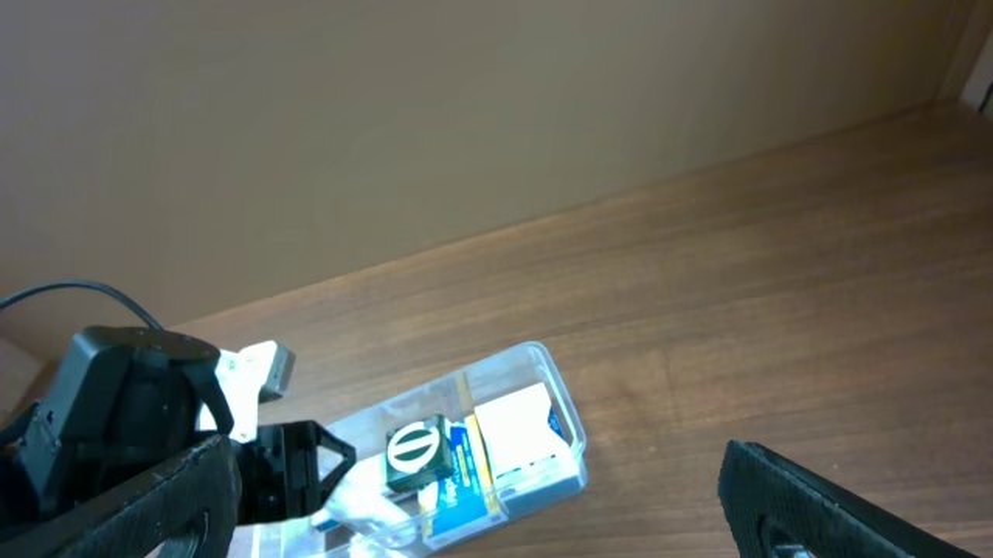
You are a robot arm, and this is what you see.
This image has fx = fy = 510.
forward gap from fingertips along the approach axis to the container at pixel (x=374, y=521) (inches) = 10.2
the container vert. offset from the tool axis, wrist cam (inches) = down 13.1
left/right shift for the container (inches) = left 4.4
